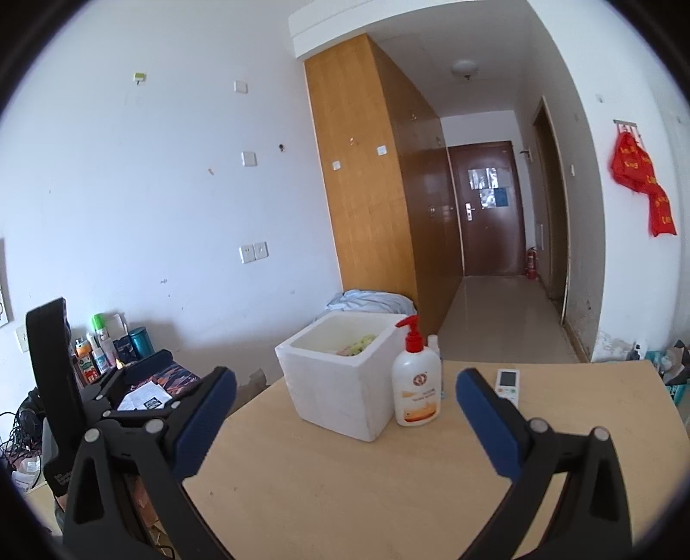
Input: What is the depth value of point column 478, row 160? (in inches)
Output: That's 125.5in.
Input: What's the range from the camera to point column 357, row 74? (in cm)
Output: Around 140.4cm.
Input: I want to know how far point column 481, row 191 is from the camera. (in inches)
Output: It's 131.4in away.
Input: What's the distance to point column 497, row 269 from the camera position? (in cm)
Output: I'd say 357.7cm.
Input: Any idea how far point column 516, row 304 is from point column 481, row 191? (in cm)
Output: roughly 185.1cm
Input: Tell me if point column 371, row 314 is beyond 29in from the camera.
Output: no
